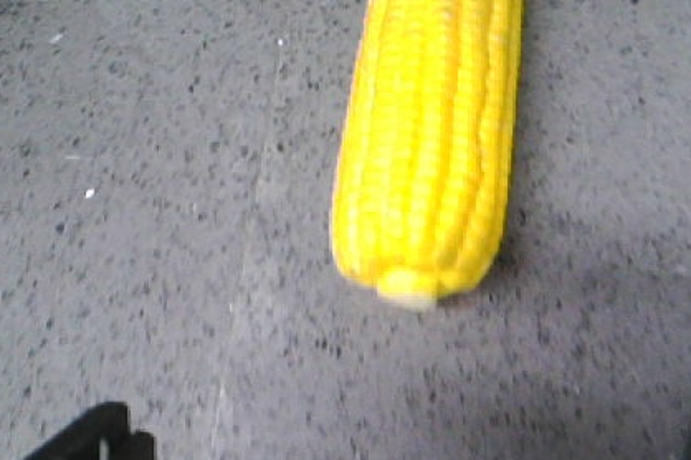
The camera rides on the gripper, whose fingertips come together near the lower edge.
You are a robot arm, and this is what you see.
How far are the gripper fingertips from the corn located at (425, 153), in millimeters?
121
